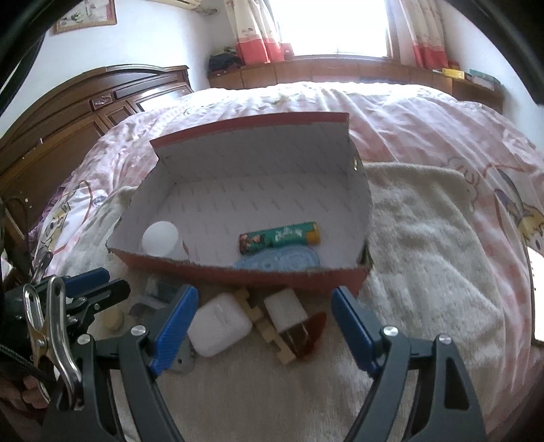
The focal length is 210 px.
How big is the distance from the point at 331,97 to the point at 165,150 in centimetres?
40.5

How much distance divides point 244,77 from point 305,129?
2297mm

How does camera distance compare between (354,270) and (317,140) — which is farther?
(317,140)

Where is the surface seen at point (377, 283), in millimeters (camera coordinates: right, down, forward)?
(102, 45, 161)

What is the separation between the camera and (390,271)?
16.4cm

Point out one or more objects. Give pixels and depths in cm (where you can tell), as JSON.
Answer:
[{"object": "white case", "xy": [219, 325], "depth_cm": 15.1}, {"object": "white plug", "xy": [284, 309], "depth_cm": 14.5}, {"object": "cream towel", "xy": [425, 245], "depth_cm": 16.6}, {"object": "dark wooden headboard", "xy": [85, 105]}]

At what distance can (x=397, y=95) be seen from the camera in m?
0.39

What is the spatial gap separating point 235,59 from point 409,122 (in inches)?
93.22

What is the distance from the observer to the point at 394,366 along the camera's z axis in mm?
49

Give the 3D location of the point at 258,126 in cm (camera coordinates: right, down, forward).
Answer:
(-0.5, -12.3, 22.0)

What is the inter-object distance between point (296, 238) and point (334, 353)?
10.8 cm

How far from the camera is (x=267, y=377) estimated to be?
135mm

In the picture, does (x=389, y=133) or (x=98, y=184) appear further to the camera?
(x=98, y=184)

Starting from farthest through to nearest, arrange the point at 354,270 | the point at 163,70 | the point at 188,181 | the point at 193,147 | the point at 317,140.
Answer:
the point at 163,70 > the point at 188,181 > the point at 193,147 > the point at 317,140 > the point at 354,270

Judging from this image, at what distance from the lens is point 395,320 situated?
0.447ft

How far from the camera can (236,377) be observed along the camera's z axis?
13.9 cm

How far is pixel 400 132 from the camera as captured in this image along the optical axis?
10.71 inches

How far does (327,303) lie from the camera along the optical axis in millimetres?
163
